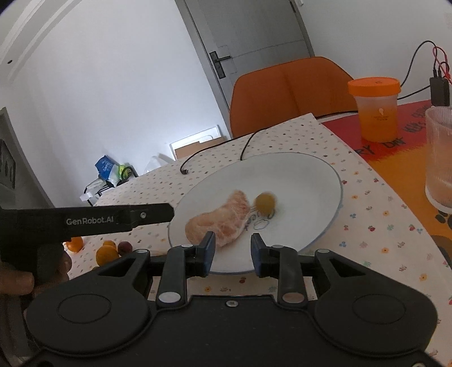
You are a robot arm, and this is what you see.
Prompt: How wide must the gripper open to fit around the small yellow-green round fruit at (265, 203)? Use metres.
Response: 0.027

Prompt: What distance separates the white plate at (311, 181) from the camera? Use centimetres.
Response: 25.0

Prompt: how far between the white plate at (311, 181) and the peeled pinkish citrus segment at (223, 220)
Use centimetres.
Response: 11.8

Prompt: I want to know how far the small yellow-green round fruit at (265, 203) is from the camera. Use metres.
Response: 0.247

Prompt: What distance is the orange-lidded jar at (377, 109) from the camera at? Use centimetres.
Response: 27.0

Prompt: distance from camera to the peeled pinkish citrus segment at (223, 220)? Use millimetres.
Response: 236

